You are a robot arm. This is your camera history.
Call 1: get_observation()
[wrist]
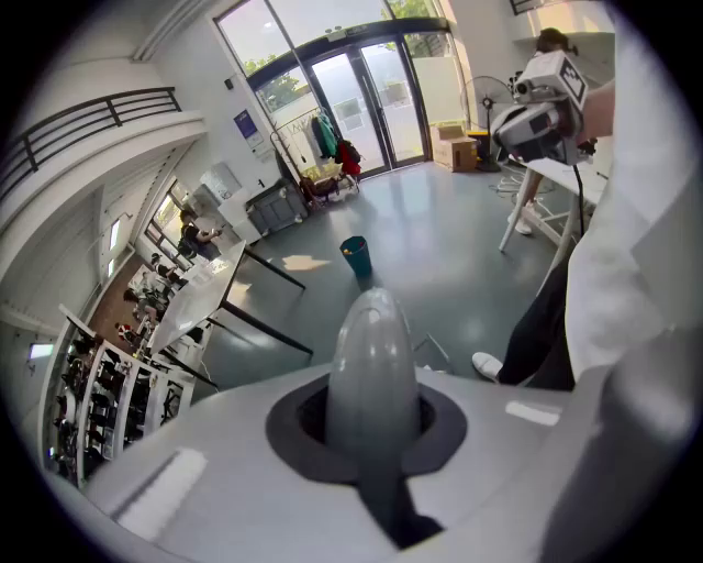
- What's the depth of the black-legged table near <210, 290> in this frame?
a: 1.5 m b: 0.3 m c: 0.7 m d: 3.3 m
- c
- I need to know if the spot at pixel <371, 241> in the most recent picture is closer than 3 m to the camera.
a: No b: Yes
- b
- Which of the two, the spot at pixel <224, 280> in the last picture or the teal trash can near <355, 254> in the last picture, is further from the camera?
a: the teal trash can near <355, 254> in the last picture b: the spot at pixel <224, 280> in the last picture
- a
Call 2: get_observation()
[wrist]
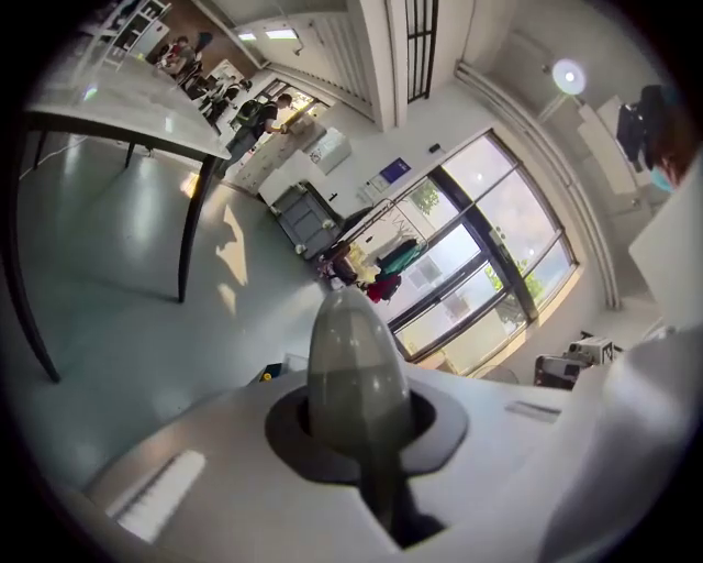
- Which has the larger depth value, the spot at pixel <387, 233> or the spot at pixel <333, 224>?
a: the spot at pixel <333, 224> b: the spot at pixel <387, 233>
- b
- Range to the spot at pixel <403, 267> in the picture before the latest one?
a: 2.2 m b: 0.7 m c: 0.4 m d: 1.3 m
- d
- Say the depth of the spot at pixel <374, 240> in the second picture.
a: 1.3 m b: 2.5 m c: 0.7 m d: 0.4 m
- b
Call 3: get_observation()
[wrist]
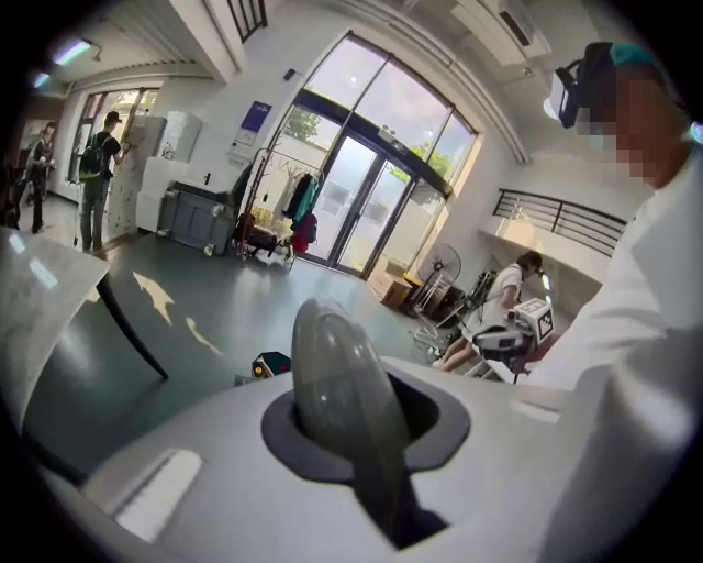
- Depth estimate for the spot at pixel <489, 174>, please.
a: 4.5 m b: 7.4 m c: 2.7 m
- c
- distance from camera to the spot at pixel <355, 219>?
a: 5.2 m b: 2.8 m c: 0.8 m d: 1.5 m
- b
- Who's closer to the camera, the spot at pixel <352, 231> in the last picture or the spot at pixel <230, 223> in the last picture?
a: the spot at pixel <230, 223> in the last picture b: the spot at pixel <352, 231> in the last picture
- a
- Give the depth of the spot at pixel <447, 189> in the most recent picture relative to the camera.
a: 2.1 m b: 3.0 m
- b
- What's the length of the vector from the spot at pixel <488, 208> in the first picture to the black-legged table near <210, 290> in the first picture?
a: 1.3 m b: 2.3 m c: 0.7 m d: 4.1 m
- b
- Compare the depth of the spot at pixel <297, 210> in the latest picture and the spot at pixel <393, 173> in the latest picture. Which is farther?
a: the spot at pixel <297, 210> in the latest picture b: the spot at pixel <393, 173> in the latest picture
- b
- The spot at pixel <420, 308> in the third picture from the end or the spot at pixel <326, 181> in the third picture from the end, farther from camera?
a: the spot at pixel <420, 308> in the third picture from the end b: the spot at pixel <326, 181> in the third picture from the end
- b
